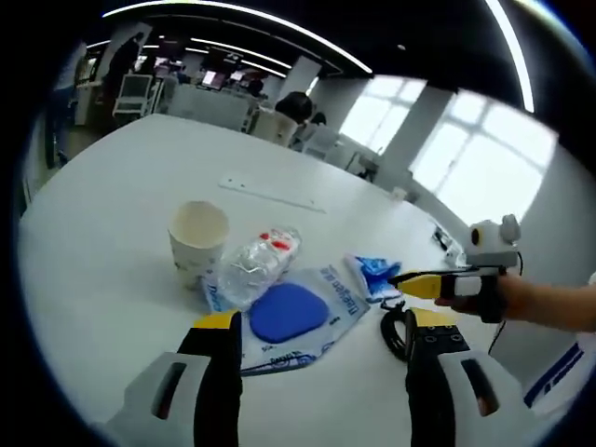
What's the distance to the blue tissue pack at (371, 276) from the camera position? 348mm
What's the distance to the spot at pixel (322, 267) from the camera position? 323mm
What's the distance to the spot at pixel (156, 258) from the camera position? 188mm
